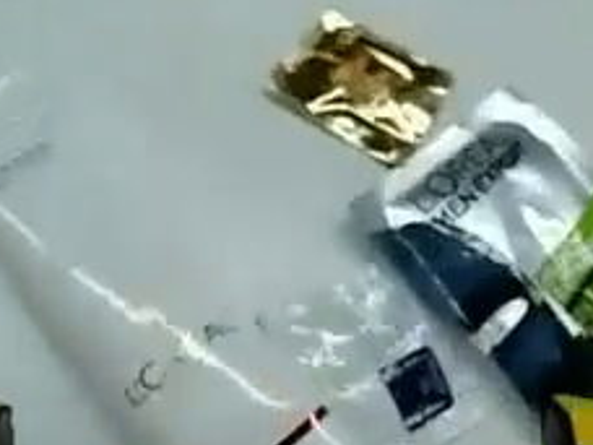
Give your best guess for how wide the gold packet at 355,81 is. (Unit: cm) 6.2 centimetres
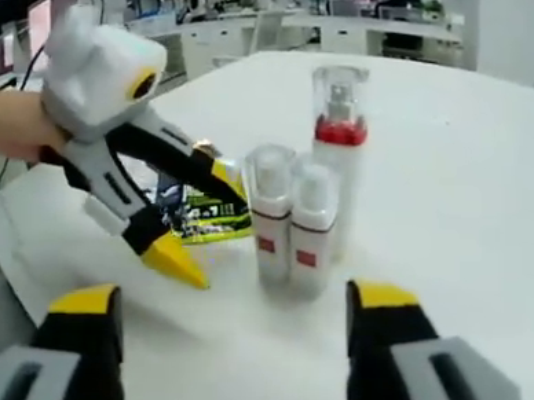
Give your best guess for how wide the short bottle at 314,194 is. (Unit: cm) 2.8 centimetres
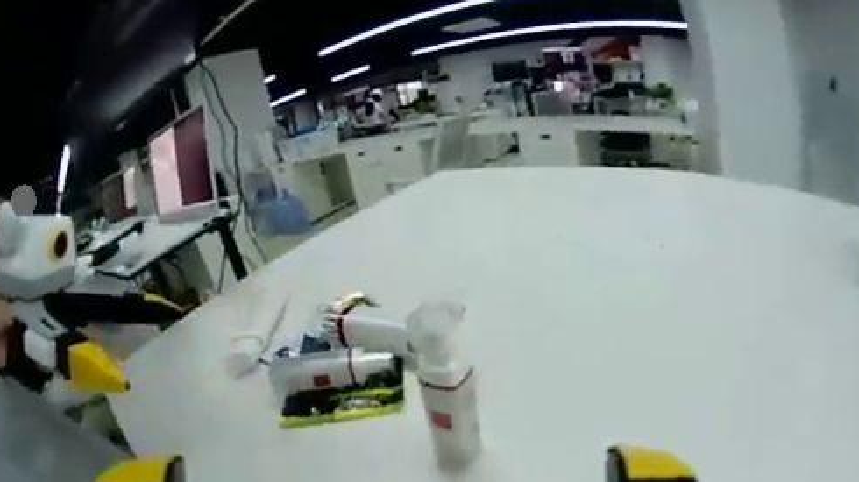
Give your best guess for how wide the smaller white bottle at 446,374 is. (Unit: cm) 3.1 centimetres
